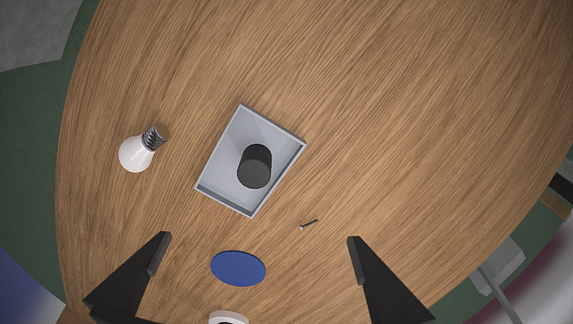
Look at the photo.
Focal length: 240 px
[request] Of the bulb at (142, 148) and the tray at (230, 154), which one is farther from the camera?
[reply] tray
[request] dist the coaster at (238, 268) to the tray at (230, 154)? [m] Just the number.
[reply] 0.203
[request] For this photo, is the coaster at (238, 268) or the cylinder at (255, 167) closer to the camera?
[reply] cylinder
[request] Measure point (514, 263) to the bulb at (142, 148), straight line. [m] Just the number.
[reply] 2.915
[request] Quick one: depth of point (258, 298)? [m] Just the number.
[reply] 0.413
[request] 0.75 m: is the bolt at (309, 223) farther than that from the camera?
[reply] No.
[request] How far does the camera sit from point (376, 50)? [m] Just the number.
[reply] 0.238
